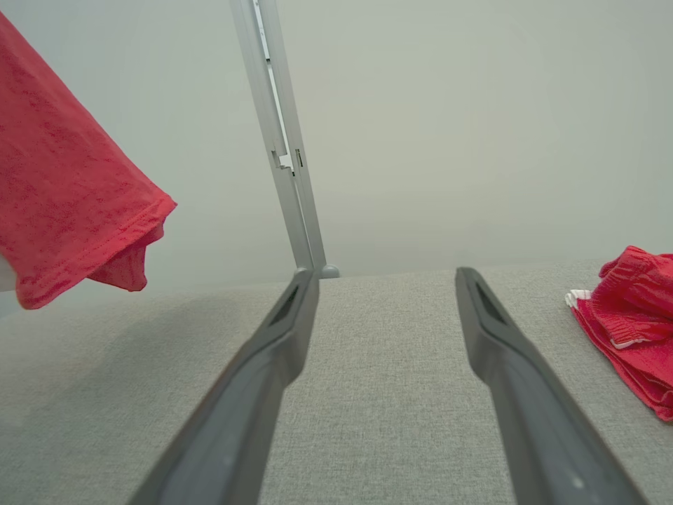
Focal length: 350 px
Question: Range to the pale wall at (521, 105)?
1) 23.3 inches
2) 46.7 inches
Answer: 1)

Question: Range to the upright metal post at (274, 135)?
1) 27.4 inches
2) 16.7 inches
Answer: 1)

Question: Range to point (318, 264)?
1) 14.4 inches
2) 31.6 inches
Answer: 2)

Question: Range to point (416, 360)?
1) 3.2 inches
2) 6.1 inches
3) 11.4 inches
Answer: 3)

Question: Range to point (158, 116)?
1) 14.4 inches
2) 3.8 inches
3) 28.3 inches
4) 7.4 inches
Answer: 3)

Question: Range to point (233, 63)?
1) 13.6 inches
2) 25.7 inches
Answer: 2)

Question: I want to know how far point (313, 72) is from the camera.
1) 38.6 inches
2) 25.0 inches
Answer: 2)

